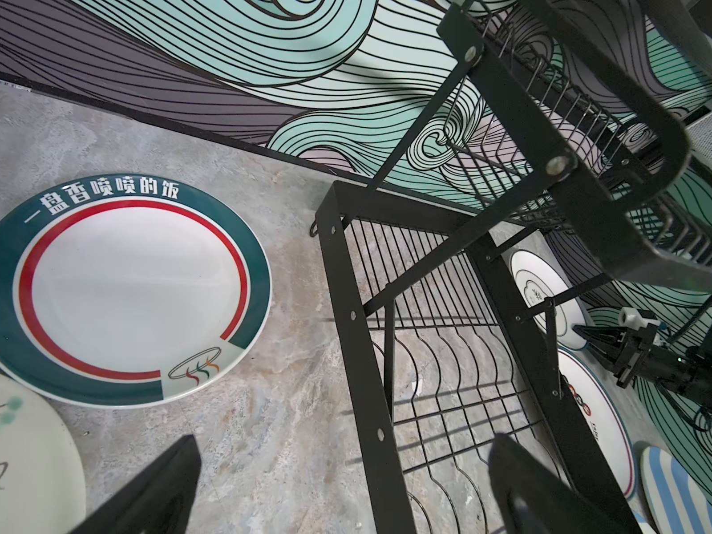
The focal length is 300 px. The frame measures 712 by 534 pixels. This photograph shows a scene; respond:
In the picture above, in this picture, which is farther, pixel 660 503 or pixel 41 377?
pixel 660 503

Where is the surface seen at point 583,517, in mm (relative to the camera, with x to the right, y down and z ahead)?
(46, 48, 62)

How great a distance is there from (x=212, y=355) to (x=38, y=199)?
0.571 ft

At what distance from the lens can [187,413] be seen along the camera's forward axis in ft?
0.73

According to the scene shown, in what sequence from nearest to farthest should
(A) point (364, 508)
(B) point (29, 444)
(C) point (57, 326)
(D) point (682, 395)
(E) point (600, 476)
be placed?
(B) point (29, 444), (C) point (57, 326), (A) point (364, 508), (E) point (600, 476), (D) point (682, 395)

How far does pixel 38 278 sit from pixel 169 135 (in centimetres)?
20.3

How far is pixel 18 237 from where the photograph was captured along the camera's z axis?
0.21 meters

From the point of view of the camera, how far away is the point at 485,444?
1.129 ft

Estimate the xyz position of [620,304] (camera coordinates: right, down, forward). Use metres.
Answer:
(0.593, 0.079, 0.695)

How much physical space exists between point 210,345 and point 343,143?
0.35 m

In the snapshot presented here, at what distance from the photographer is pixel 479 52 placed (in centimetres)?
19.1

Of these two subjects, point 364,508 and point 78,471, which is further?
point 364,508

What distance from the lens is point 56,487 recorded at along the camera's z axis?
0.17 metres

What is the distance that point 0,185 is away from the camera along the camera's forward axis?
0.768 ft

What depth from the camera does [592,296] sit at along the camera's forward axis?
0.74 metres

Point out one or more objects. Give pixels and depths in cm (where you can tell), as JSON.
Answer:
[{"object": "black wire dish rack", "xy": [358, 323]}, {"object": "teal-rimmed plate", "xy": [122, 297], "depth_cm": 23.4}]

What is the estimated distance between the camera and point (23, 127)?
0.27 metres

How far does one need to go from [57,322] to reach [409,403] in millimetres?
311
